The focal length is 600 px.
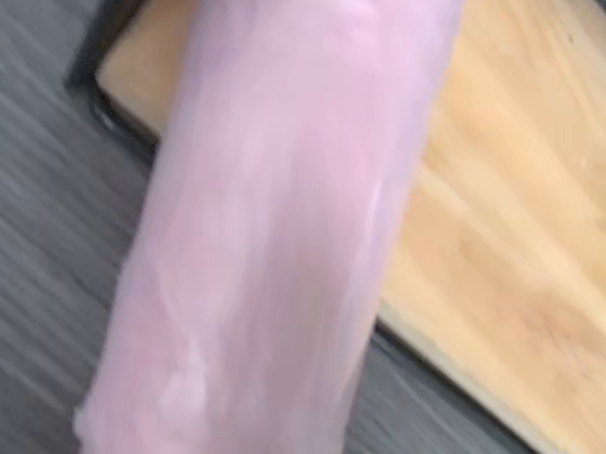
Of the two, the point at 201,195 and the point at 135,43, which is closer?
the point at 201,195

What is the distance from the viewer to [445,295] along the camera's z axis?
164 mm

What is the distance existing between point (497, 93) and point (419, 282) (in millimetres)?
68

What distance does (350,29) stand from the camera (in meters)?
0.102

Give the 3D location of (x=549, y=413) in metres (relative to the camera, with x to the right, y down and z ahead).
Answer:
(0.069, 0.050, 0.177)

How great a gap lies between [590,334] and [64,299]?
0.513ft

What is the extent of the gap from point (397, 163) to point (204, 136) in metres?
0.033

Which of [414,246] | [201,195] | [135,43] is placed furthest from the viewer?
[414,246]

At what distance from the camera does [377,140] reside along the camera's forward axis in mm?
103

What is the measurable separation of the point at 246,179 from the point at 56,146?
5.7 centimetres

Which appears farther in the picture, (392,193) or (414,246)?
(414,246)

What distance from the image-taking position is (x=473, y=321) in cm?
16.8

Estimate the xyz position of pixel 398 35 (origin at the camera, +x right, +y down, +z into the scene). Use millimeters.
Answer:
(15, -29, 105)

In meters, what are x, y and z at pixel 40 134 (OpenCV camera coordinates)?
(-0.057, -0.019, 0.126)

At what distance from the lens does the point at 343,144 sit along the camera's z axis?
0.100 meters

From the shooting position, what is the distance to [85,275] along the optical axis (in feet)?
0.407

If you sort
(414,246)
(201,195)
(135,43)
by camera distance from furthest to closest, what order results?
(414,246)
(135,43)
(201,195)

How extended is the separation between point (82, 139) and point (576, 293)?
5.93 inches

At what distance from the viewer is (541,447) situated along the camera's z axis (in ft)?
0.588

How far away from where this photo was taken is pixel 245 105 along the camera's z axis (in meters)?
0.097

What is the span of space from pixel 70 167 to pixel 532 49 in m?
0.154

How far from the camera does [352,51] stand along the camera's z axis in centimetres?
10.2

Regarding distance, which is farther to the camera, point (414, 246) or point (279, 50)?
point (414, 246)
